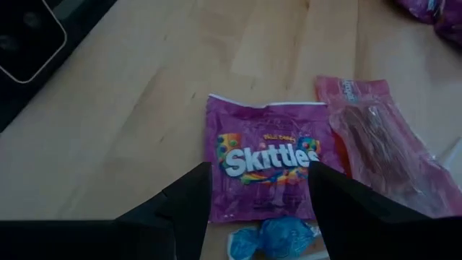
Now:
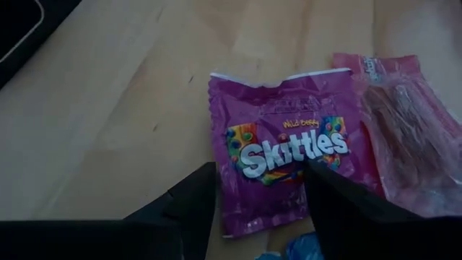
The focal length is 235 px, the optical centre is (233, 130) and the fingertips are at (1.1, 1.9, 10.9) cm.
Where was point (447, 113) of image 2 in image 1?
[410, 130]
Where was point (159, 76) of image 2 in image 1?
[165, 93]
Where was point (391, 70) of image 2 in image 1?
[365, 92]
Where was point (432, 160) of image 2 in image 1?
[397, 171]
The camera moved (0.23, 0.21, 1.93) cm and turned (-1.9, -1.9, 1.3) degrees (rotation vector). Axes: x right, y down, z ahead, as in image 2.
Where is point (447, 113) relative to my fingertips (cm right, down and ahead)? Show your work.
Match in image 1: (410, 130)
Lens distortion: small
Corrected for the turn = (410, 130) rotated by (1.9, 1.9, -1.3) degrees = (423, 118)
Parallax in x = 423 - 447 = -24 px
Pixels from centre = 423 - 233 = 190 px
Depth = (focal length * move right - pixels from centre * move ahead) / parallax = (235 * 0.23 - 190 * 1.93) / (-24) = (54.05 - 366.7) / (-24) = -312.65 / (-24) = 13.0 cm
Right of the camera ≈ 12.0 cm
Down from the camera ≈ -1.0 cm
Offset = (right, down, depth) - fingertips = (12.0, -1.0, 13.0) - (1.1, 1.9, 10.9) = (10.9, -2.9, 2.1) cm
If I closed now, would that point be between the fingertips? no
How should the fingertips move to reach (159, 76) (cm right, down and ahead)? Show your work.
Match in image 1: (165, 93)
Lens distortion: small
Corrected for the turn = (165, 93) rotated by (1.9, 1.9, -1.3) degrees = (172, 87)
Parallax in x = 172 - 159 = 13 px
Pixels from centre = 172 - 233 = -61 px
Depth = (focal length * move right - pixels from centre * move ahead) / parallax = (235 * 0.23 - (-61) * 1.93) / 13 = (54.05 - (-117.73)) / 13 = 171.78 / 13 = 13.2 cm
Right of the camera = (x - centre x) * depth / focal length = (159 - 233) * 13.2 / 235 = -4.2 cm
Down from the camera = (y - centre y) * depth / focal length = (76 - 130) * 13.2 / 235 = -3.0 cm
Offset = (right, down, depth) - fingertips = (-4.2, -3.0, 13.2) - (1.1, 1.9, 10.9) = (-5.3, -4.9, 2.3) cm
If I closed now, would that point be between the fingertips? no
